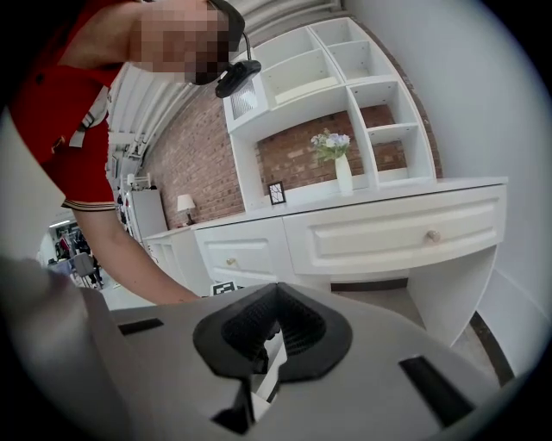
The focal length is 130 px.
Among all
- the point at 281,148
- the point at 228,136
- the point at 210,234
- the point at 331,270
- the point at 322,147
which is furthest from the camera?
the point at 228,136

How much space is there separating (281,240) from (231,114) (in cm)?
85.9

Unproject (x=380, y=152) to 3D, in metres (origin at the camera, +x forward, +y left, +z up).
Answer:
(0.653, -0.666, 0.424)

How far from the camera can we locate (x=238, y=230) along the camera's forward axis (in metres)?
0.355

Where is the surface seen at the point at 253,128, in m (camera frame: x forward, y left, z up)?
(0.735, 0.152, 0.580)

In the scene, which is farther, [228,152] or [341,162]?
[228,152]

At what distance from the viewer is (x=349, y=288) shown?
0.893 m

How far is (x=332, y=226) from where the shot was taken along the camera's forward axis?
0.248 meters

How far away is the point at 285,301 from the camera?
3.72 inches

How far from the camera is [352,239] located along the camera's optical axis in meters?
0.233

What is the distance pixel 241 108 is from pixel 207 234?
75.8 centimetres

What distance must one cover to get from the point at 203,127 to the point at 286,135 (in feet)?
3.569

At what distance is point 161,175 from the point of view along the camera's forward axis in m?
1.871

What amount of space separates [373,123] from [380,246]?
88.1 cm

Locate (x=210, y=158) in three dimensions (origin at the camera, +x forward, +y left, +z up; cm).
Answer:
(125.2, 71.4, 66.1)

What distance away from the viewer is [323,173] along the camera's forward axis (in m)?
0.837

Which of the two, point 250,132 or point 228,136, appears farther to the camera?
point 228,136

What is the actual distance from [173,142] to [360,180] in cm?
243.9

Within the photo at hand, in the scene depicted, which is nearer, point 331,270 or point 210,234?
point 331,270

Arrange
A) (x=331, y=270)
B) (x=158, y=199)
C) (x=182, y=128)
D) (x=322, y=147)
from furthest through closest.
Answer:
(x=158, y=199), (x=182, y=128), (x=322, y=147), (x=331, y=270)

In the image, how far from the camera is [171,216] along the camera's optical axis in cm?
193.9

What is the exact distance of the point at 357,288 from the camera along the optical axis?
0.864 m

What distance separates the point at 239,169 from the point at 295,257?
0.676m
